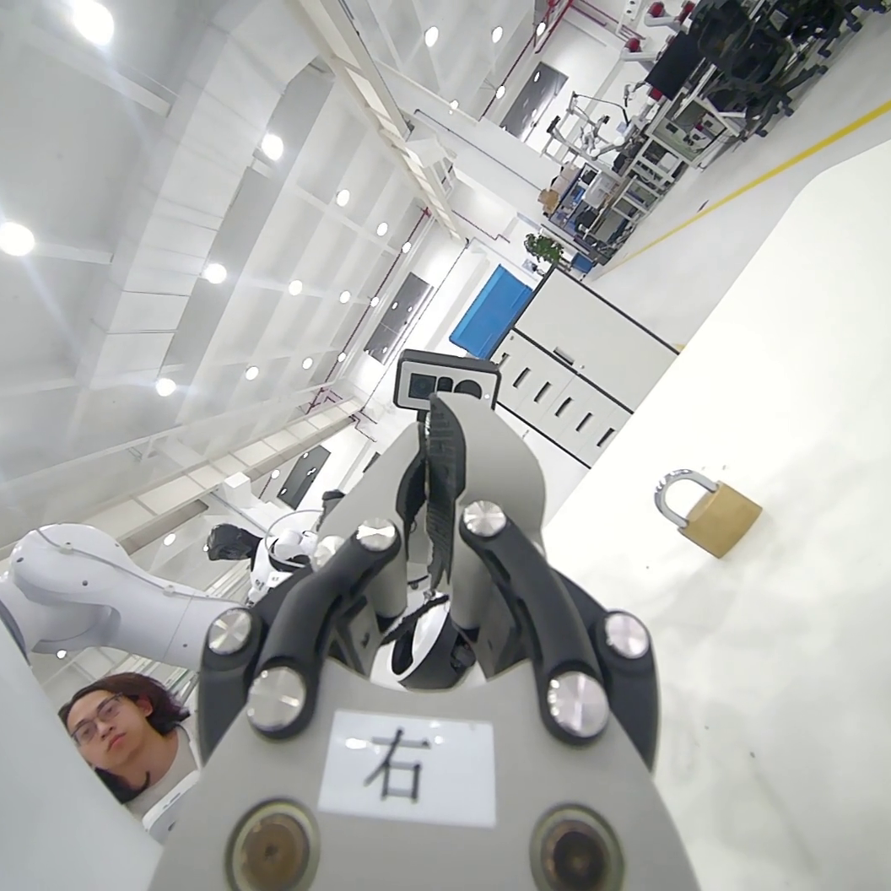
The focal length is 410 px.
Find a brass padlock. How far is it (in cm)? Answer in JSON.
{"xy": [723, 515], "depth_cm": 25.3}
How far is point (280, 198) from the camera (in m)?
4.028
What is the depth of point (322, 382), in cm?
659.3
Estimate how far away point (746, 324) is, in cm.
39.1
